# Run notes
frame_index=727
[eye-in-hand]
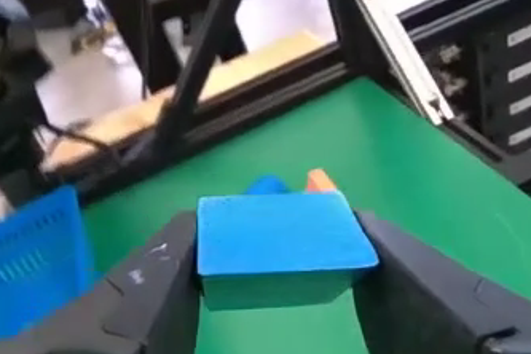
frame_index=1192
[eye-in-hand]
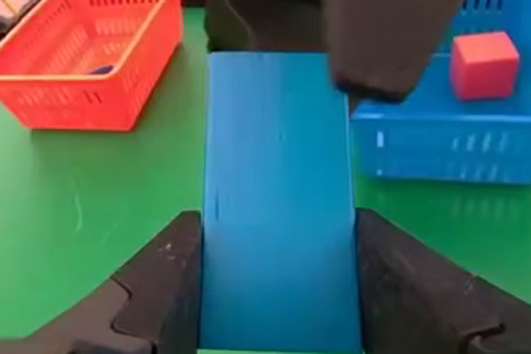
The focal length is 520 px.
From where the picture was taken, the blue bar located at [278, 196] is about 101 millimetres away.
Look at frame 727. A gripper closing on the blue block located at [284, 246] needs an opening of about 21 millimetres.
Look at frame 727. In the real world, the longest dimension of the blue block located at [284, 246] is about 31 millimetres.
